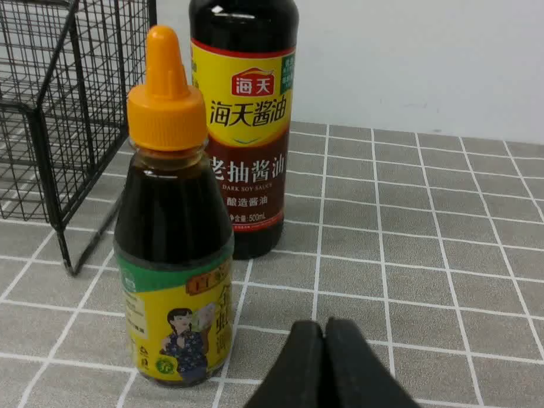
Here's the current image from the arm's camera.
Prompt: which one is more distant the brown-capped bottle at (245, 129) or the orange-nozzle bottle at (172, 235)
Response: The brown-capped bottle, by depth.

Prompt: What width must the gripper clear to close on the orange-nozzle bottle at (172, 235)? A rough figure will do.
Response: 46 mm, roughly.

